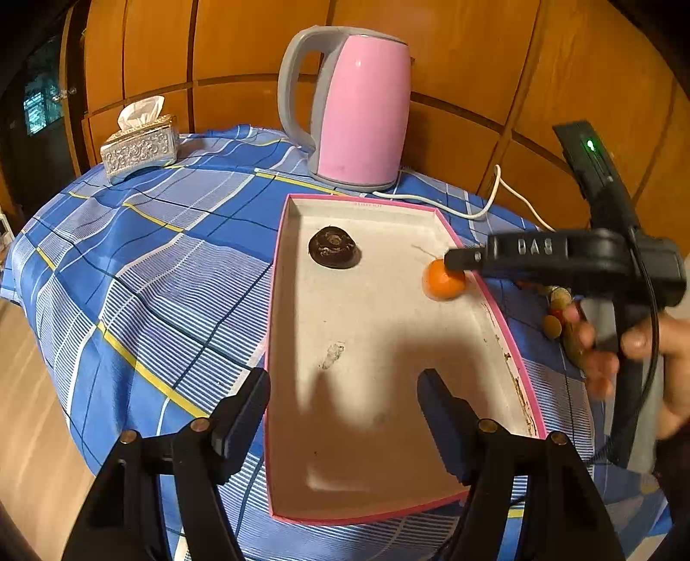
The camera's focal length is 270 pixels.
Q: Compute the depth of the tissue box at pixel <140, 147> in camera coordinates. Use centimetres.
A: Approximately 33.6 cm.
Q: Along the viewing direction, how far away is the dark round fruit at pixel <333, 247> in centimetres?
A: Approximately 23.4 cm.
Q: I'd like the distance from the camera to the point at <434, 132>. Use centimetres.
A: Approximately 41.9 cm.
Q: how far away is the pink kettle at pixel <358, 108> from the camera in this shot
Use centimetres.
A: Approximately 26.9 cm.
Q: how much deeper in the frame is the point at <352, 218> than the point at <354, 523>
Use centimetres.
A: Approximately 20.8 cm.
